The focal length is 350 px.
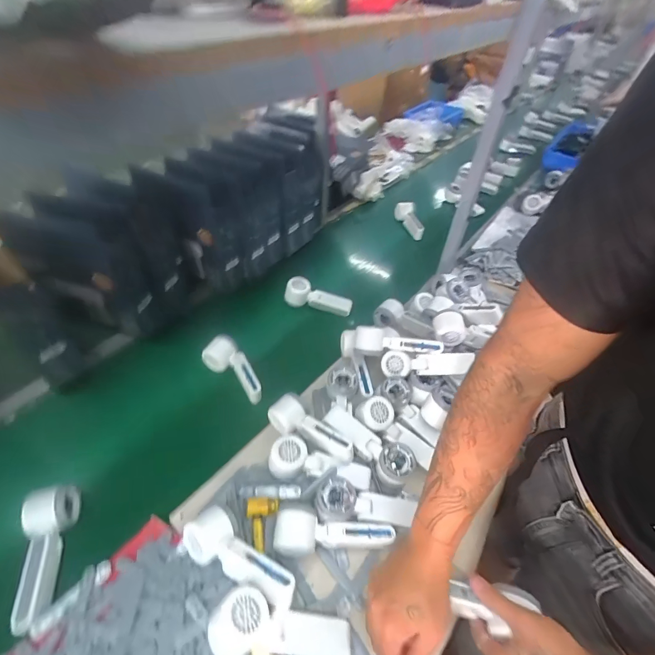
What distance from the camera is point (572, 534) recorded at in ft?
1.490

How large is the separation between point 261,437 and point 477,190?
725mm

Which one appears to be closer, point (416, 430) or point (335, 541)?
point (335, 541)

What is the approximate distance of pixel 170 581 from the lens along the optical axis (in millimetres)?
462

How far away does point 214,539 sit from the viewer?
1.510ft

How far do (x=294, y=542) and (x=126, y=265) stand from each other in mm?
585

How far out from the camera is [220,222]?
797 mm

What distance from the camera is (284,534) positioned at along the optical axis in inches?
18.87

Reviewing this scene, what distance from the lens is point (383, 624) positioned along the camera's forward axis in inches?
16.30

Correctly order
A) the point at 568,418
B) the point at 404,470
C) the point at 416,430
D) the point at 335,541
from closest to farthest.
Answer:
the point at 568,418 → the point at 335,541 → the point at 404,470 → the point at 416,430

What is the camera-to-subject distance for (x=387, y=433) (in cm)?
61.4

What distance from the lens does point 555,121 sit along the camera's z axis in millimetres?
2168

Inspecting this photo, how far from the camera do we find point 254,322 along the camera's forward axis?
83.5 cm

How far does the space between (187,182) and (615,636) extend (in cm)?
94.1

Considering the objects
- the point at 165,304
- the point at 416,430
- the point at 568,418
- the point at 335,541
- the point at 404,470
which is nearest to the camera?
the point at 568,418

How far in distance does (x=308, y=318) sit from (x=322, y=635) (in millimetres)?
587

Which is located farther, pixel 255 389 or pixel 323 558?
pixel 255 389

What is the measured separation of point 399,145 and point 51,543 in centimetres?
185.8

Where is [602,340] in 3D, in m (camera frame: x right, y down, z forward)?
(0.216, 0.010, 0.275)

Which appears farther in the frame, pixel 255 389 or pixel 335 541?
pixel 255 389

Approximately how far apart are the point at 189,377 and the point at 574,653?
2.255ft

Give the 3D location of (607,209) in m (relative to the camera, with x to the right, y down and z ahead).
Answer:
(0.185, -0.078, 0.232)

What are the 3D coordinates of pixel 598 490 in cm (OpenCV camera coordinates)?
(28.3, 17.0, 36.8)
